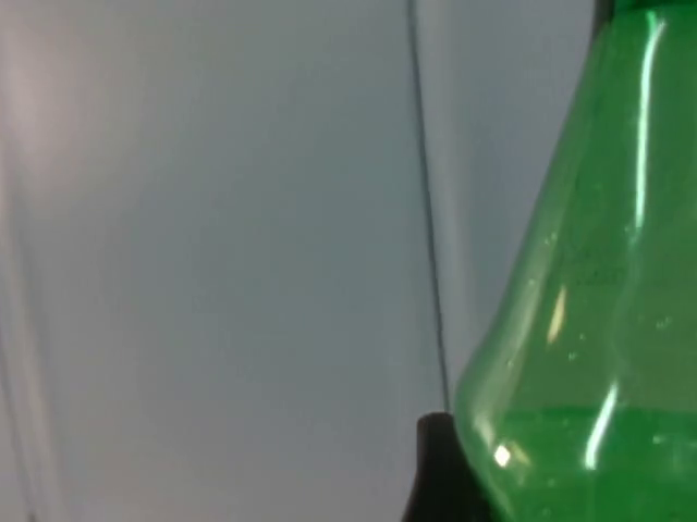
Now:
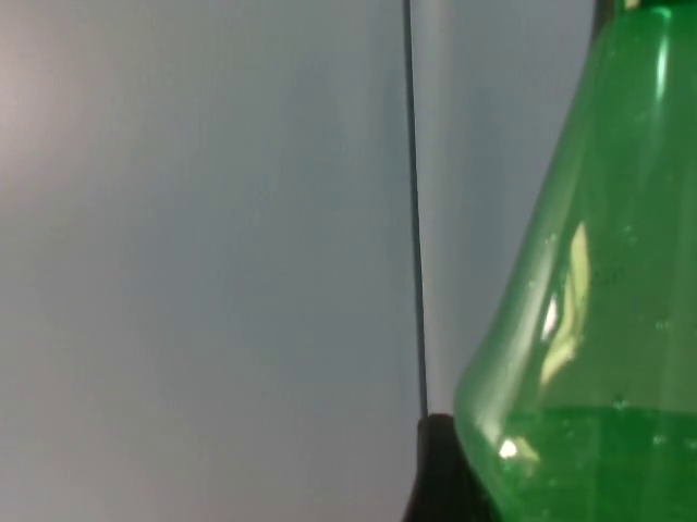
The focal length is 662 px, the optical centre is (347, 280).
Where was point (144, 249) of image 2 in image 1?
[248, 446]
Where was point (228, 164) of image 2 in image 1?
[312, 396]
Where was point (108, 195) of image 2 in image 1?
[215, 402]
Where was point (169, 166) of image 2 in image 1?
[264, 390]
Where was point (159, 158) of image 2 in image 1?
[255, 382]
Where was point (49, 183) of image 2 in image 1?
[165, 386]
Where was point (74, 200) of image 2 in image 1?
[187, 402]
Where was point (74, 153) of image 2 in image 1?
[184, 368]
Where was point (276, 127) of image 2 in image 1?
[349, 375]
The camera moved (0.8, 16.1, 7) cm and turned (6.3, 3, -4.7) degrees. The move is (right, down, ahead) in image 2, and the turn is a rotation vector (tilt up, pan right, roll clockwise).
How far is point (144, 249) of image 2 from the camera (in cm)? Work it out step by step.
Match in image 1: (248, 446)
Lens distortion: small
Without the rotation = (248, 446) rotated by (-6.3, -3, 4.7) degrees = (191, 517)
Parallax in y = 517 − 249 = 268 px
Pixels from centre = 517 − 280 = 237 px
Depth = (focal length × move down − pixels from centre × move ahead) ÷ parallax = (662 × 16.1 − 237 × 7) ÷ 268 = (10658.2 − 1659) ÷ 268 = 8999.2 ÷ 268 = 33.6 cm
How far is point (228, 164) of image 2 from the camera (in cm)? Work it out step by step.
Match in image 1: (312, 396)
Lens distortion: small
Without the rotation = (312, 396) rotated by (-6.3, -3, 4.7) degrees = (263, 469)
Parallax in y = 469 − 164 = 305 px
Pixels from centre = 469 − 280 = 189 px
Depth = (focal length × move down − pixels from centre × move ahead) ÷ parallax = (662 × 16.1 − 189 × 7) ÷ 305 = (10658.2 − 1323) ÷ 305 = 9335.2 ÷ 305 = 30.6 cm
